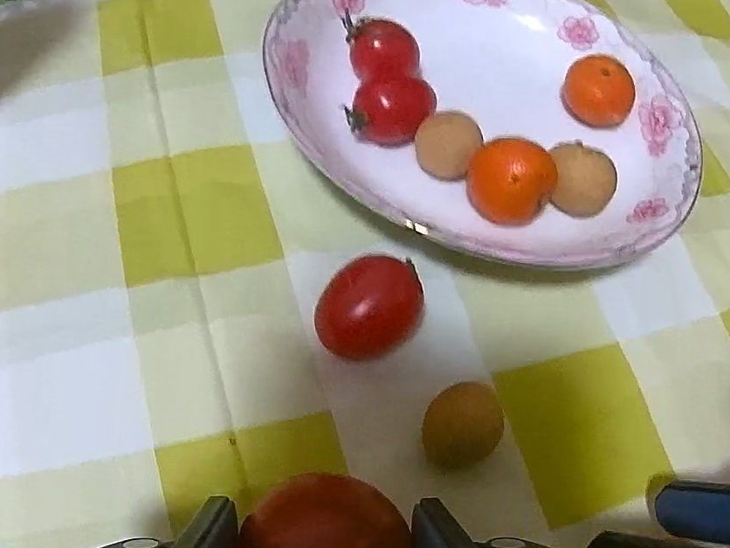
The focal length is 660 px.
### Relative to the big tomato @ (327, 545), does the brown round fruit @ (463, 423) belong to the foreground or the background of the shot?
a) the foreground
b) the background
b

### Excluding the object nearer the left edge of the view, which one remains, the big tomato @ (327, 545) or the brown round fruit @ (463, 423)?
a) the brown round fruit
b) the big tomato
a

### If both were the same real size, which would look bigger in the photo: the brown round fruit @ (463, 423) or the big tomato @ (327, 545)?
a) the big tomato
b) the brown round fruit
a

### For a viewer looking at a mirror reflection of this photo, which item sits on the right-hand side, the brown round fruit @ (463, 423) or the big tomato @ (327, 545)?
a) the big tomato
b) the brown round fruit
a

### Would taping a card over the left half of the image leave the round floral-rimmed porcelain plate @ (497, 32) mostly uncovered?
a) no
b) yes
b

